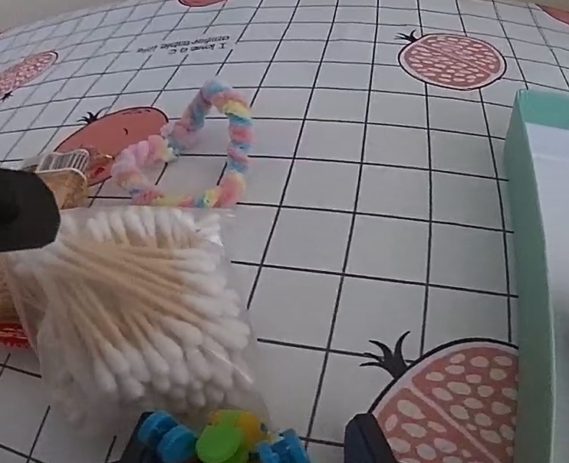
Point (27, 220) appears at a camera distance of 94 mm.
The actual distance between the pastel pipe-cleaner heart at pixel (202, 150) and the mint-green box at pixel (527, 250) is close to 148 mm.
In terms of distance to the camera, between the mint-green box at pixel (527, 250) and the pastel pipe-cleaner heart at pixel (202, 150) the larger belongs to the pastel pipe-cleaner heart.
